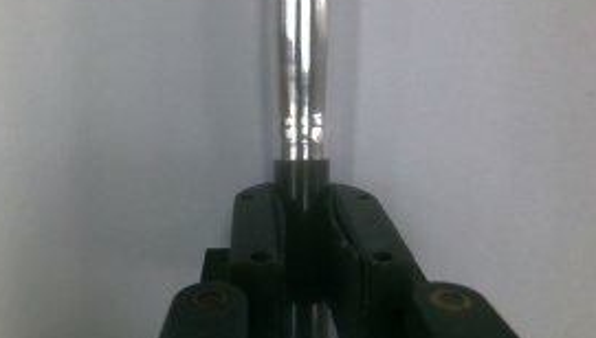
1. For my depth test, please say which of the surface at (276, 119) and the surface at (414, 303) is the farther object.
The surface at (276, 119)
2. Need depth of the surface at (451, 185) from the camera. Report lengths in inches.
About 4.4in
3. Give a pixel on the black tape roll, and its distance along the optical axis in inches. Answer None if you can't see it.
None
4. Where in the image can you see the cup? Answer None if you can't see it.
None
5. distance from camera to the silver ferrule in inches? Answer None if you can't see it.
About 3.8in
